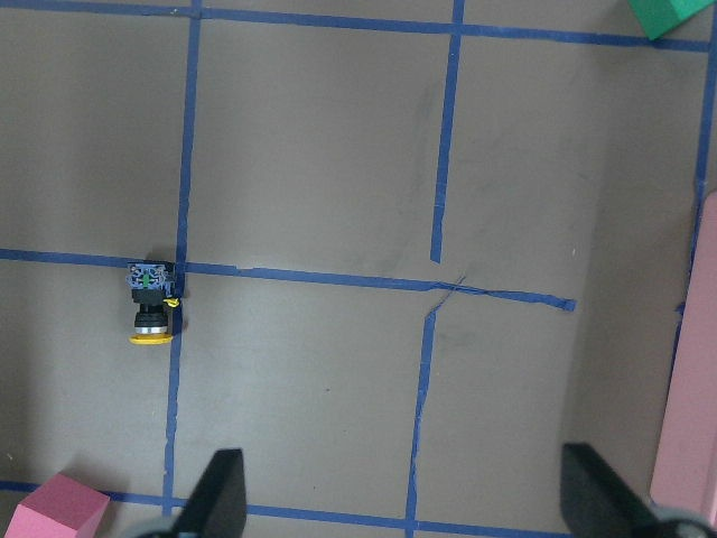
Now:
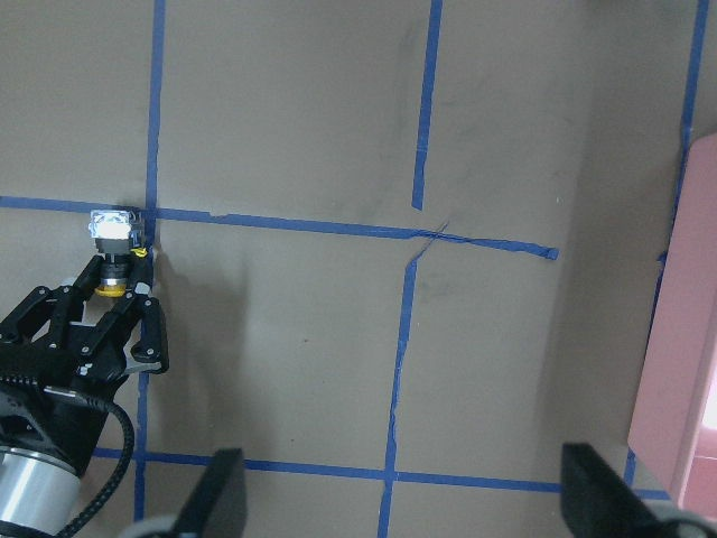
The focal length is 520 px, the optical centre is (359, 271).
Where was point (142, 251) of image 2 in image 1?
[174, 302]
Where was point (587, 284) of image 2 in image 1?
[605, 334]
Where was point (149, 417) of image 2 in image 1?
[176, 464]
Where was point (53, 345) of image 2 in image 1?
moved
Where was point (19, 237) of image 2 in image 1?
[57, 290]
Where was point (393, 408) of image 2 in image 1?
[413, 458]
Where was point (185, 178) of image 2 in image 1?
[213, 234]
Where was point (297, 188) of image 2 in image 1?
[319, 243]
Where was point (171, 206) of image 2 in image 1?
[200, 261]
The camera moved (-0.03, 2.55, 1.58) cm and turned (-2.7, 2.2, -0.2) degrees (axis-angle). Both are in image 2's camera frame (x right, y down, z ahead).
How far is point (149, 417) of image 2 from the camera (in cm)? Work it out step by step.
Same point in image 1: (176, 464)
Lens distortion: small
Corrected for the turn = (176, 464) rotated by (2.7, -2.2, 0.2) degrees = (156, 438)
Disparity in y = 438 - 417 = 21 px
Pixels from centre = 438 - 271 = 167 px
Depth = (focal length * move down - pixels from centre * move ahead) / disparity = (520 * 2.55 - 167 * 1.58) / 21 = (1326 - 263.86) / 21 = 1062.14 / 21 = 50.6 cm
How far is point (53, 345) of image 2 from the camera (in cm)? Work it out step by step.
Same point in image 1: it moved, so can't triangulate
Estimated depth ≈ 35.6 cm
